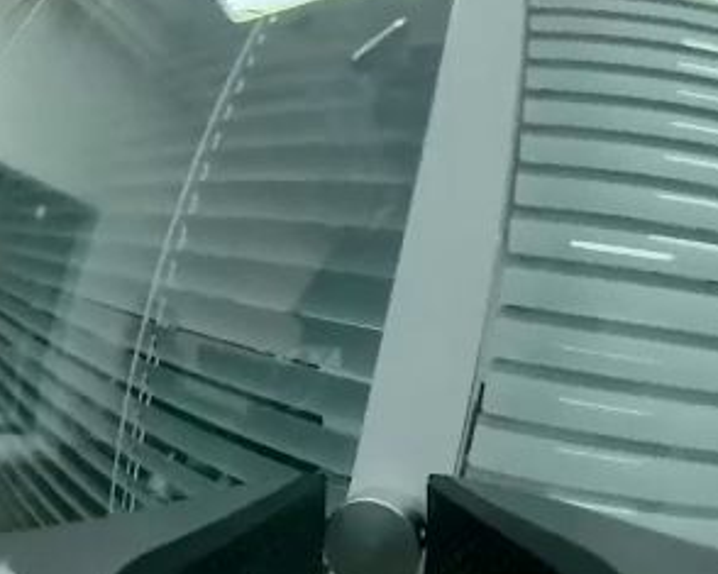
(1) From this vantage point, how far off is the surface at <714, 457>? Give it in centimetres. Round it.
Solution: 9 cm
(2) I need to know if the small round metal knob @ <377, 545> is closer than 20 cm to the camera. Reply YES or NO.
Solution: YES
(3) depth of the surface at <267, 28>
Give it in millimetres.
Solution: 234 mm
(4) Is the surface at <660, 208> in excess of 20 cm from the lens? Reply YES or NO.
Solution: NO
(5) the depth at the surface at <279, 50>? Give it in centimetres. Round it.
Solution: 22 cm
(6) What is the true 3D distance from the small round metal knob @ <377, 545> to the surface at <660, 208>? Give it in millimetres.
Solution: 153 mm
